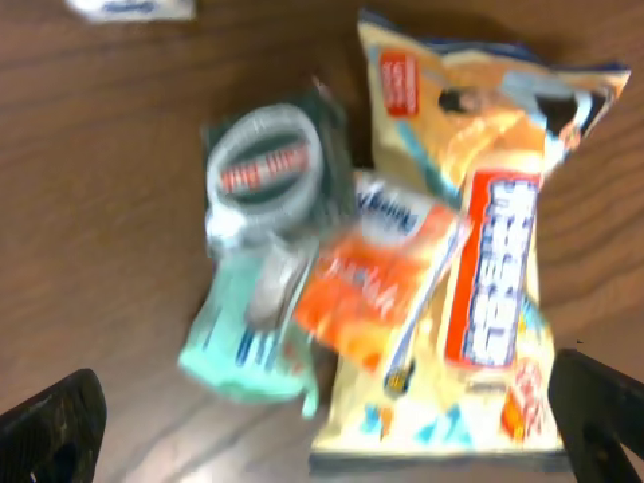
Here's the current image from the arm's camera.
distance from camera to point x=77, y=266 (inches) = 8.4
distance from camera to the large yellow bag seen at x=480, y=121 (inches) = 6.6
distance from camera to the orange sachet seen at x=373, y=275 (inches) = 6.8
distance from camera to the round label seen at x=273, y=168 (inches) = 7.2
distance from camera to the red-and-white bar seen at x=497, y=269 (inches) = 6.9
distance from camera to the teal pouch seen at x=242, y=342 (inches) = 7.6
